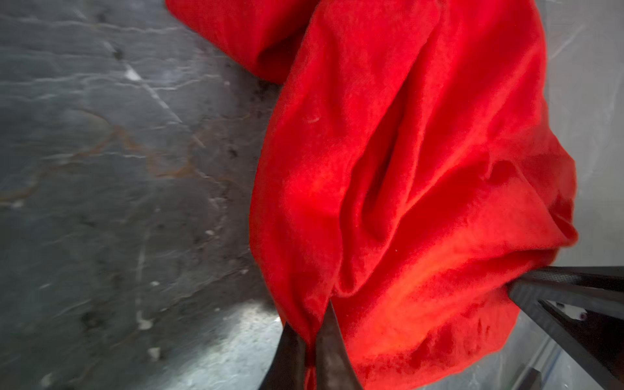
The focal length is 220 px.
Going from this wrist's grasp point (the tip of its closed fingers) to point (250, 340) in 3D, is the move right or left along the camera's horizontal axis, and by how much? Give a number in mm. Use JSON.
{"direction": "left", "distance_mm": 31}

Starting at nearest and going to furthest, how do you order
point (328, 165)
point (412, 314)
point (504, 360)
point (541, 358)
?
point (328, 165), point (412, 314), point (504, 360), point (541, 358)

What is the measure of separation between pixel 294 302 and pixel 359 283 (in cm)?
2.9

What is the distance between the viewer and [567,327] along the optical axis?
0.473 feet

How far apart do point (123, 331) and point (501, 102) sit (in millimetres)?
183

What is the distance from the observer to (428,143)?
0.096 m

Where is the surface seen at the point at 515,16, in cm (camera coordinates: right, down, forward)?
(8.6, -6.7, 9.2)

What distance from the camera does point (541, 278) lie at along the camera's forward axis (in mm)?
156

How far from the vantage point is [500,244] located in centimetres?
13.7

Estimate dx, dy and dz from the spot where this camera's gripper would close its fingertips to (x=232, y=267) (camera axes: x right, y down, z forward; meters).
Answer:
(-0.038, -0.013, 0.013)

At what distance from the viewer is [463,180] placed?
5.13 inches

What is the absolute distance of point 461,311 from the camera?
14.4 centimetres

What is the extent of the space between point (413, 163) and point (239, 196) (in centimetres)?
8.1

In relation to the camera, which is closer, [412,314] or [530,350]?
[412,314]

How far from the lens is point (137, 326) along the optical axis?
88 mm

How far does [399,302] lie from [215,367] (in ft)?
0.304

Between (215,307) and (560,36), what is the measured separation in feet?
2.407

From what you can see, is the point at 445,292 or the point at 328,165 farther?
the point at 445,292

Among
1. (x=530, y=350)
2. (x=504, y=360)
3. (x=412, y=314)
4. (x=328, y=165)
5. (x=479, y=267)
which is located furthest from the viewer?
(x=530, y=350)

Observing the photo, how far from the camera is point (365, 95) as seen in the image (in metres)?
0.075

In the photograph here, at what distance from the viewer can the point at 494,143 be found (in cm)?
12.4

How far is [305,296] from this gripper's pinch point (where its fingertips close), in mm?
26

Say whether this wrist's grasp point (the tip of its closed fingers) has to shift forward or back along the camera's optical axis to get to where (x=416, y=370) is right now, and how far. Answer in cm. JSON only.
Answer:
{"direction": "forward", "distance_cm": 2.3}

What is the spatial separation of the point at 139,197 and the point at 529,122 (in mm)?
186

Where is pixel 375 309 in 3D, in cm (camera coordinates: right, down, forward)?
(2.9, 5.3, 9.9)

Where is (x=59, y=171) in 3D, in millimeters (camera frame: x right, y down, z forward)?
(-89, -5, 77)

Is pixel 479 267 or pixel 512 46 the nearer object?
pixel 512 46
